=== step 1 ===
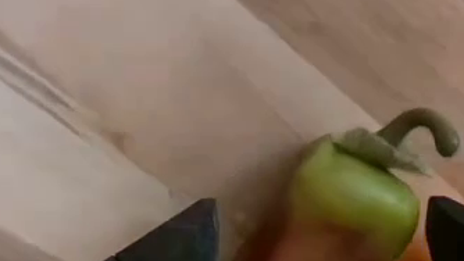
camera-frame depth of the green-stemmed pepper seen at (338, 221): 0.099 m
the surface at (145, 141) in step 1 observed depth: 0.123 m
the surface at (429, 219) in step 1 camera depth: 0.099 m
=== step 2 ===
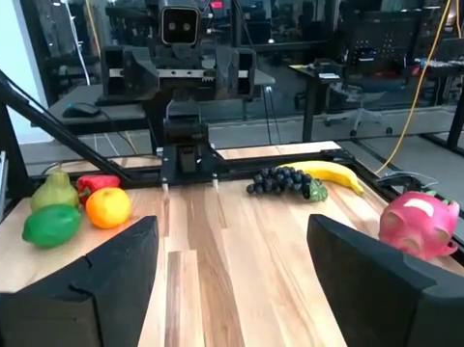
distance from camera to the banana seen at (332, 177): 0.667 m
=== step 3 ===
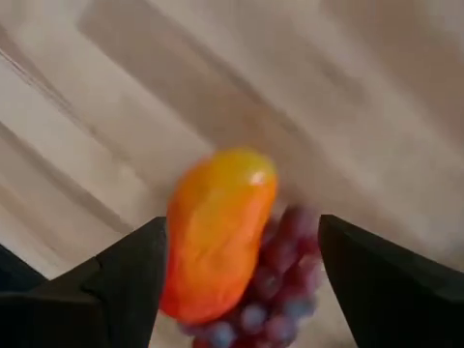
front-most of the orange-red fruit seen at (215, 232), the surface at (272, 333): the orange-red fruit seen at (215, 232)
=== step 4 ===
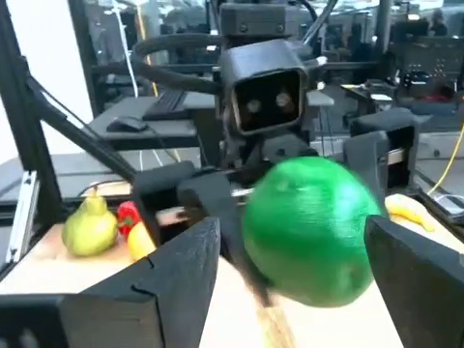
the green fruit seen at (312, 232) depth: 0.132 m
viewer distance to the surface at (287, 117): 0.214 m
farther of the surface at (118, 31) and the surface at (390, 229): the surface at (118, 31)
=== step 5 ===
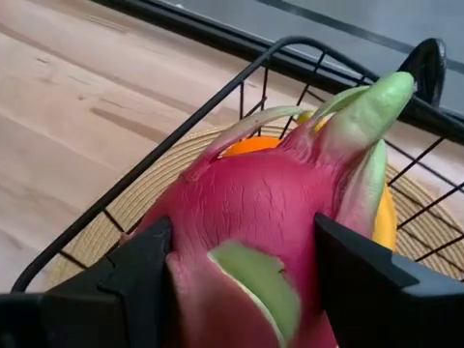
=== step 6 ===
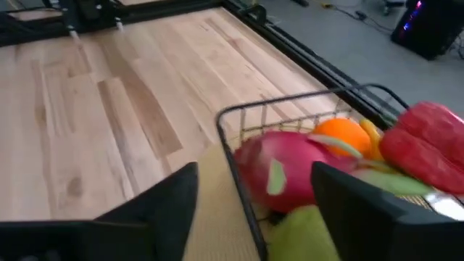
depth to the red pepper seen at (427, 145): 0.205 m
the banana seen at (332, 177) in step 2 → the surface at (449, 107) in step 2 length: 4.092 m
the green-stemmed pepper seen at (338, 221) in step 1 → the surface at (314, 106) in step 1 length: 0.034 m
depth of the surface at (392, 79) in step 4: 2.199 m
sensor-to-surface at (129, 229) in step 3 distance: 0.235 m
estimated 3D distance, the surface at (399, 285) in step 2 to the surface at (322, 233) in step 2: 0.031 m
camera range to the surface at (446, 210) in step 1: 0.091 m
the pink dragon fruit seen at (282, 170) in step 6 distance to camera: 0.217 m
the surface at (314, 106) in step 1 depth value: 0.119 m
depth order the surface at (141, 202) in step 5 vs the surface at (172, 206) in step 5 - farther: the surface at (141, 202) in step 5
